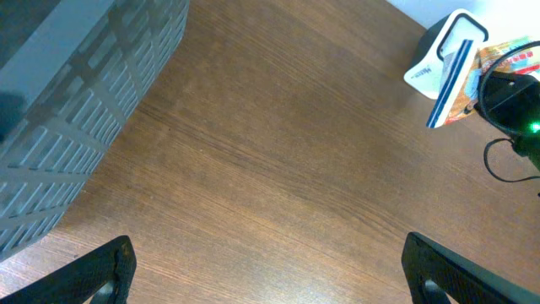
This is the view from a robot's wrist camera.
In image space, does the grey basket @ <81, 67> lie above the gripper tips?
Yes.
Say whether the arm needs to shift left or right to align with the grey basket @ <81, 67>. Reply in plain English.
My answer: left.
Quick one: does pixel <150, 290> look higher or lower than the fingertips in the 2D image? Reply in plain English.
Pixel <150, 290> is lower in the 2D image.
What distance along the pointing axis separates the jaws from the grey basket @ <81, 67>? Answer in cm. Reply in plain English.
Something like 9.6cm.
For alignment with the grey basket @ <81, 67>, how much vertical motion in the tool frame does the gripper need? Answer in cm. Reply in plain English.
Approximately 4.7cm up.
